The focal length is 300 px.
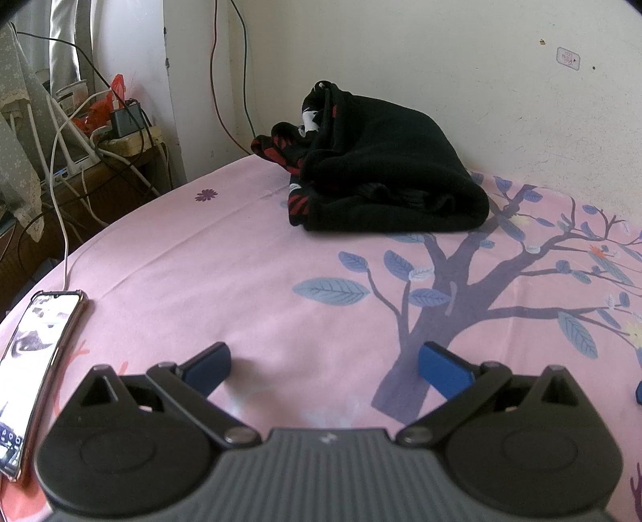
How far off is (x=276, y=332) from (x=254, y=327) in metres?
0.01

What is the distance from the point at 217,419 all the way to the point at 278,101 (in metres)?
0.52

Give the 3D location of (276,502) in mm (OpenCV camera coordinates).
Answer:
(-10, 40, 41)

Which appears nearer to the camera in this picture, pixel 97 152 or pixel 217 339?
pixel 217 339

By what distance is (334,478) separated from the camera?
0.157 feet

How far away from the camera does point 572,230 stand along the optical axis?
0.825 ft

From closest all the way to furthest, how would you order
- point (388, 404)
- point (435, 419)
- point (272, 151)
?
1. point (435, 419)
2. point (388, 404)
3. point (272, 151)

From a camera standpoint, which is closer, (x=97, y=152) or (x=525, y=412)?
(x=525, y=412)

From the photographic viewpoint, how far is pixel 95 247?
0.24 meters

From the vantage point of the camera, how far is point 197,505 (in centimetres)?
3.7

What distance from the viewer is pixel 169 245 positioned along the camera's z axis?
0.23 metres

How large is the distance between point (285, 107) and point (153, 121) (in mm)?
255

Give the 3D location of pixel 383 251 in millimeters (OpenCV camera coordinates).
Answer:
(39, -17, 216)

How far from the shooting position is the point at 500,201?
29.1 cm

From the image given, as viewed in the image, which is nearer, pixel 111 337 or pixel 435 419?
pixel 435 419

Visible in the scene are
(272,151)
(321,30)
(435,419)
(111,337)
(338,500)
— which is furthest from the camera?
(321,30)

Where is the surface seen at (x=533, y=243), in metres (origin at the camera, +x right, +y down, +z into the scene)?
(0.185, -0.028, 0.225)

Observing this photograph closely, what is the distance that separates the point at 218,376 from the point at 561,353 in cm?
18.7

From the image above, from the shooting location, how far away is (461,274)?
0.629ft

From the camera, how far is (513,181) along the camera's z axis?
34.9cm

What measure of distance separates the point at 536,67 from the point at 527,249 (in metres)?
0.26

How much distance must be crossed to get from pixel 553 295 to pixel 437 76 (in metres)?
0.32

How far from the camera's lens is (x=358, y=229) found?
0.23 m
